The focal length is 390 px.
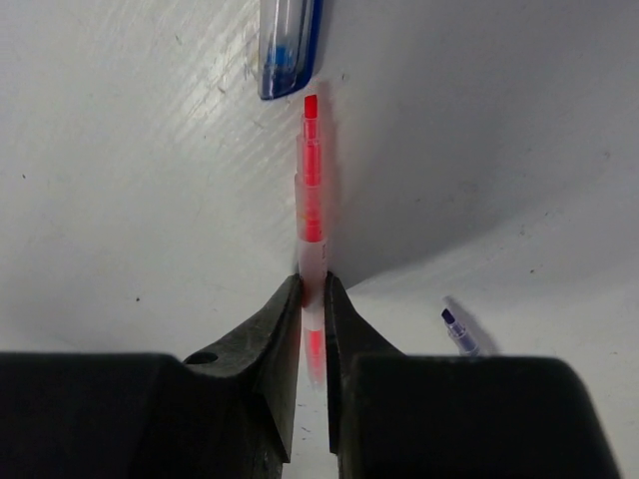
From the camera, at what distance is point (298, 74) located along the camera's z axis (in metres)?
0.095

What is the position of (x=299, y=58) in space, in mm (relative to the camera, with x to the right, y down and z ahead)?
(-7, -42, 93)

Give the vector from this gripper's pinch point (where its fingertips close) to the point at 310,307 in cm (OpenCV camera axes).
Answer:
(-0.1, 0.9, 0.5)

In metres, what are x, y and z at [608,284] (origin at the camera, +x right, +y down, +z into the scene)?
(0.091, 0.015, 0.125)

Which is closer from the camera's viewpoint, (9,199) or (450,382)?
(450,382)

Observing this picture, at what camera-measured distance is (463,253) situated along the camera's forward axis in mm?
128

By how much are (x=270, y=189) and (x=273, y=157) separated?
0.012 m

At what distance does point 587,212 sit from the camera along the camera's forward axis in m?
0.110

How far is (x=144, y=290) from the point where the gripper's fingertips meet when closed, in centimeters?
8.2

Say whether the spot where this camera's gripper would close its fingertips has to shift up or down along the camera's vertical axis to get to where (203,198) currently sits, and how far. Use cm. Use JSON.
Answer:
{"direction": "up", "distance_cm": 3.2}

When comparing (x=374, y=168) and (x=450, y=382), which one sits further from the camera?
(x=374, y=168)

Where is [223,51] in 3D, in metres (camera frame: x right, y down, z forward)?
(-0.026, -0.047, 0.099)

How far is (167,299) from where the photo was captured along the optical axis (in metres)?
0.177

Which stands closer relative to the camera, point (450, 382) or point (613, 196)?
point (450, 382)

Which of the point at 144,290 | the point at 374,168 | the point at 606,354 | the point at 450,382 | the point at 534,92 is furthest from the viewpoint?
the point at 144,290

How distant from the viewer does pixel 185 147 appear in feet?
0.394

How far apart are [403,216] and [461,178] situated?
0.070 ft

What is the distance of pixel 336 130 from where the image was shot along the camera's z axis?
107 millimetres

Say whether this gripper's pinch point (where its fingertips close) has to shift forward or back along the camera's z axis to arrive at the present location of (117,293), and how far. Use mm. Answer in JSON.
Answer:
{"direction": "forward", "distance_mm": 33}

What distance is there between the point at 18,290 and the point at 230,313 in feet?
0.378

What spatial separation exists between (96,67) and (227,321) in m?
0.114

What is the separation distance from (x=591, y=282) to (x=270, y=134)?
112 mm

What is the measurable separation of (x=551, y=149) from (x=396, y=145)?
39 millimetres

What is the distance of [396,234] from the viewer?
5.02 inches

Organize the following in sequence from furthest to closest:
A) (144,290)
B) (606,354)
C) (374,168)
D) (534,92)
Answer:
(144,290), (606,354), (374,168), (534,92)

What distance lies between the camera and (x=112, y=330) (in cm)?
20.6

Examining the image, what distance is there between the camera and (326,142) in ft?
0.361
